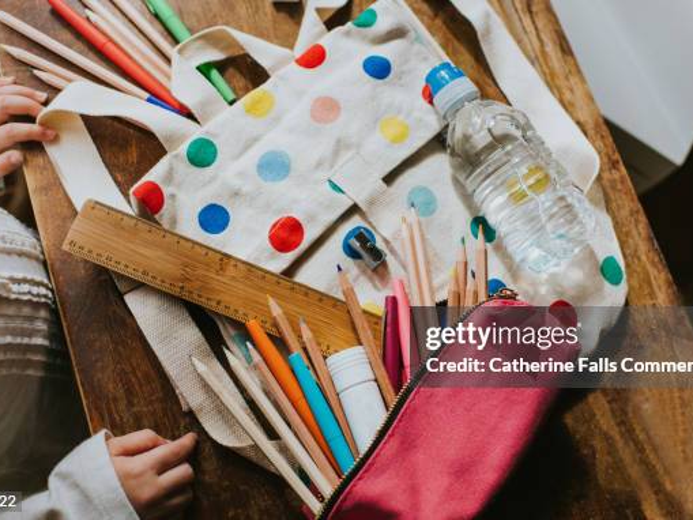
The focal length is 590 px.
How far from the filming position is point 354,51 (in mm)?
550

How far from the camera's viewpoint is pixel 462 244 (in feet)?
1.69

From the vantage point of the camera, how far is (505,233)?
20.7 inches

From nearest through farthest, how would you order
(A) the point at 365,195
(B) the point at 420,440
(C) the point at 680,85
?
(B) the point at 420,440
(A) the point at 365,195
(C) the point at 680,85

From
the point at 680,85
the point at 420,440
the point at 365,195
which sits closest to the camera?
the point at 420,440

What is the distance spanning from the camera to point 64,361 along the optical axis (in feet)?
2.04

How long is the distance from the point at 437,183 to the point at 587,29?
42cm

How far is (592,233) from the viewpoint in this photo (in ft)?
1.75

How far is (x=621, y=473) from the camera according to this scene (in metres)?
0.51

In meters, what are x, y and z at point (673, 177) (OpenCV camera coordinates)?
(0.58, -0.15, 1.07)

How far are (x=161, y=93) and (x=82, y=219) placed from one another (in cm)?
15

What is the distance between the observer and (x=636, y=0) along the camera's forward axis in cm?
77

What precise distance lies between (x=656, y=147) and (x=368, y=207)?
0.43 m

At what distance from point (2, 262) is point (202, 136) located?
0.71ft

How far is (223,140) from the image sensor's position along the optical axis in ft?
1.69

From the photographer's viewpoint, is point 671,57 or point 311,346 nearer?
point 311,346

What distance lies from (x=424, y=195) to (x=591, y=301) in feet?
0.56

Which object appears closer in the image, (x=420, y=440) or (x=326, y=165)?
(x=420, y=440)

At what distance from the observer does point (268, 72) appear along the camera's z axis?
21.9 inches

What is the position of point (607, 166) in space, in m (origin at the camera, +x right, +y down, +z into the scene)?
(0.25, -0.09, 0.57)

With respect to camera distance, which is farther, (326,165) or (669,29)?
(669,29)

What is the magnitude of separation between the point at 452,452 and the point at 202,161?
1.02 feet

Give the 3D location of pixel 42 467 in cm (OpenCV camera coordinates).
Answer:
(-32, 22, 62)
